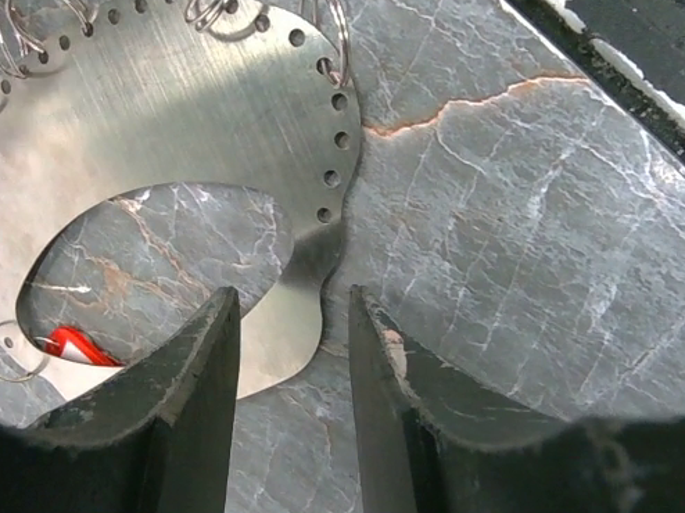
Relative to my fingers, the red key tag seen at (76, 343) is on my left.
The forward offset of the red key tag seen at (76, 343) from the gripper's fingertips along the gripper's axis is 0.020 metres.
